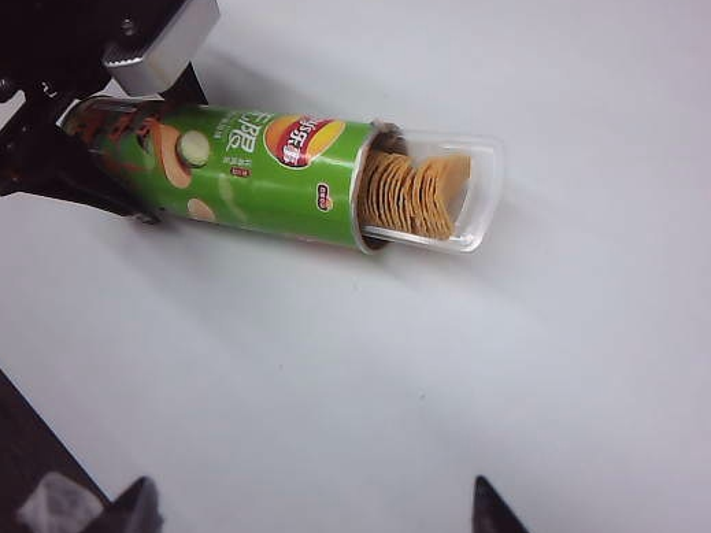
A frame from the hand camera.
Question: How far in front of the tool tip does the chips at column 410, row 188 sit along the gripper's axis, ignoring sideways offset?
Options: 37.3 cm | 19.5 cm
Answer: 19.5 cm

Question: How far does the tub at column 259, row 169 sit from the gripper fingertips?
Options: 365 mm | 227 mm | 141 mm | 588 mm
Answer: 227 mm

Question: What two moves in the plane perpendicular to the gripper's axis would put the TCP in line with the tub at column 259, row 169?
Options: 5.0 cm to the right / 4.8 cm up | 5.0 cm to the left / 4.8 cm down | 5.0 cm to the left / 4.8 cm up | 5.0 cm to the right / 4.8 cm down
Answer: 5.0 cm to the left / 4.8 cm down

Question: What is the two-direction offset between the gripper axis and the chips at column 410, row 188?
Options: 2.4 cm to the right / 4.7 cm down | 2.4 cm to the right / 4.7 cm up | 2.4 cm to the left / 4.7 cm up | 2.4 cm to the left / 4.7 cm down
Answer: 2.4 cm to the right / 4.7 cm down

